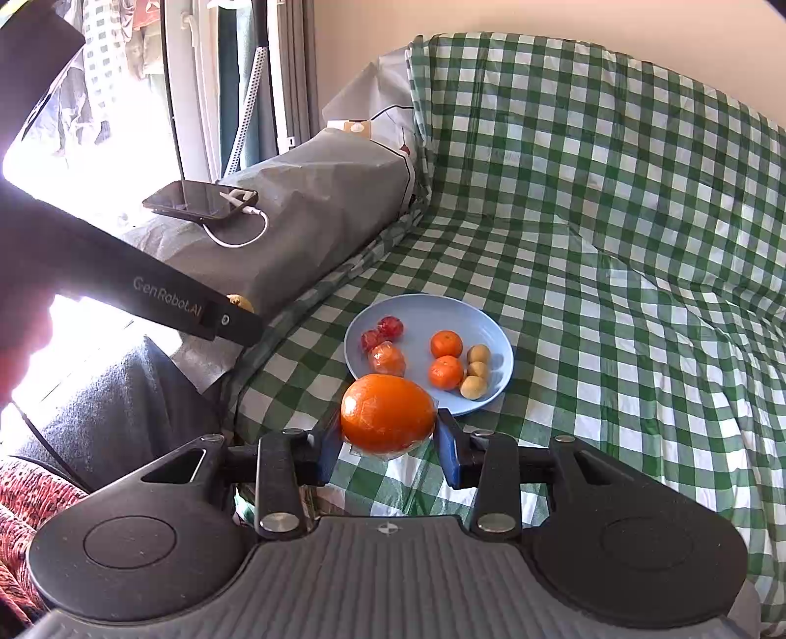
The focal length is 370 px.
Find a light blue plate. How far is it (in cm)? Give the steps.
Position in the image: (424, 313)
Opposite edges: (354, 319), (510, 377)
Size in pixels = sqrt((510 - 354)^2 + (377 - 319)^2) = 166 px
True size ≈ 19.6 cm
Depth = focal length * true size / size in pixels = 370 * 19.6 / 166 = 43.7 cm
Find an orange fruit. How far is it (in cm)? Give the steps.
Position in the image: (388, 413)
Opposite edges: (340, 410), (434, 419)
Size in pixels = sqrt((434 - 340)^2 + (419 - 410)^2) = 94 px
True size ≈ 3.4 cm
Depth = focal length * true size / size in pixels = 370 * 3.4 / 94 = 13.4 cm
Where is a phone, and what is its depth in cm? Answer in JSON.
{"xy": [189, 200], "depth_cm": 38.2}
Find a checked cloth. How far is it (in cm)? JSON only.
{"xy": [602, 200], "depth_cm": 60.6}
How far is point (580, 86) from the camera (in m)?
0.529
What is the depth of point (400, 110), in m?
0.707
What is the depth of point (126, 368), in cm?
28.5
